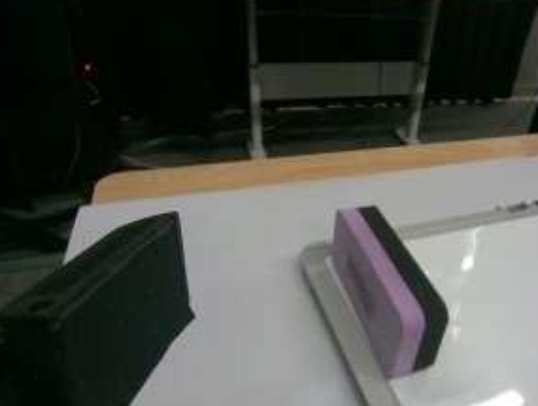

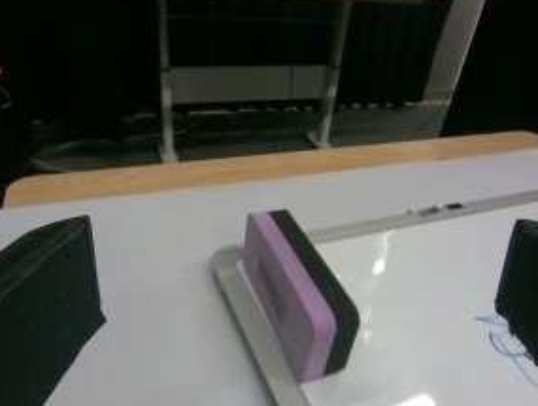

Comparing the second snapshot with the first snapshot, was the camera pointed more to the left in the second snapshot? no
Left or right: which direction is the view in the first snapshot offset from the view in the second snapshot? left
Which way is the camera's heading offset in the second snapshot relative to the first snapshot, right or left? right
